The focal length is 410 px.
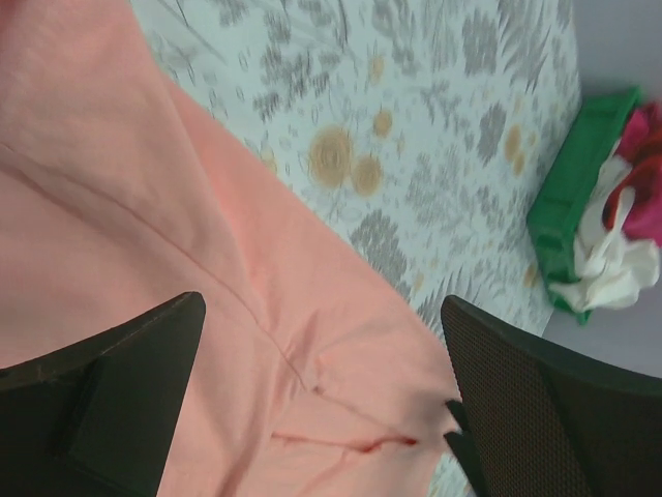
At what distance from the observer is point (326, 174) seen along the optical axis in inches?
10.47

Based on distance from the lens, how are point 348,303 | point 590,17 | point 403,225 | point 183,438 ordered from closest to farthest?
point 183,438 → point 348,303 → point 403,225 → point 590,17

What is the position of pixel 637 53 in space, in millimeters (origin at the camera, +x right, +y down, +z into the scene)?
(395, -249, 503)

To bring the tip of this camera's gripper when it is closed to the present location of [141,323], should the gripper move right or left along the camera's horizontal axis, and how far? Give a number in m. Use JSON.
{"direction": "left", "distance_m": 0.048}

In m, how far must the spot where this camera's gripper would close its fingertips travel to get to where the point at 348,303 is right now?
0.165

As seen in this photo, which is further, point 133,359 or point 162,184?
point 162,184

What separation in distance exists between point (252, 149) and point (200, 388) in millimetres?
139

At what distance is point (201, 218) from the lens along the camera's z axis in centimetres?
19.3

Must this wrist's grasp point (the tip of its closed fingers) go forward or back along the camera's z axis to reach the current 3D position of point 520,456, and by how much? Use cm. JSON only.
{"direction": "back", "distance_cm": 6.3}

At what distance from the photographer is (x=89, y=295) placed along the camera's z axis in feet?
0.598

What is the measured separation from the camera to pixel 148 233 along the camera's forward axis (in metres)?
0.185

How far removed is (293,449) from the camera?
32.6cm

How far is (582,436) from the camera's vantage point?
65 millimetres

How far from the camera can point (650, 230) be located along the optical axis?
528mm

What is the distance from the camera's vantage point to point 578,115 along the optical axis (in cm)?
57.8

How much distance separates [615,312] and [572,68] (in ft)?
1.661

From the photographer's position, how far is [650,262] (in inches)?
22.49

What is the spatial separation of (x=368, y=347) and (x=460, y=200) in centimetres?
17.4

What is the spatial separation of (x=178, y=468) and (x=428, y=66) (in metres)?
0.328

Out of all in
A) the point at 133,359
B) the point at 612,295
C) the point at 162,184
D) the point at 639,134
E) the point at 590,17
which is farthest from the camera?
the point at 612,295

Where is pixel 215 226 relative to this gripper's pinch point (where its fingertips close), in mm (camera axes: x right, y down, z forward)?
(-51, -31, 50)

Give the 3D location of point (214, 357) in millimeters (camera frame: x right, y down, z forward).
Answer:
(-62, 60, 231)

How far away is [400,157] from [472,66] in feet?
0.385

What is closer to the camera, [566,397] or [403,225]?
[566,397]

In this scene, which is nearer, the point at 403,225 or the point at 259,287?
the point at 259,287

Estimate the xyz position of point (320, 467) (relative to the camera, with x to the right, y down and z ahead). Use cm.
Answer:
(-0.2, 19.3, 36.2)

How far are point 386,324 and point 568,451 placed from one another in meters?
0.294
